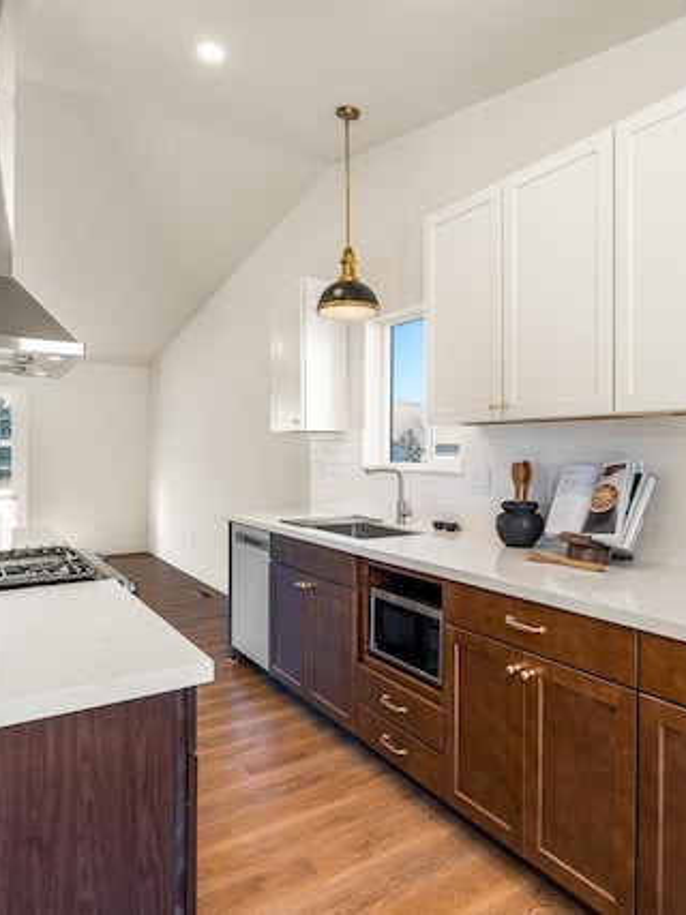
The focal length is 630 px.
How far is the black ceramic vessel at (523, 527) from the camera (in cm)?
247.7
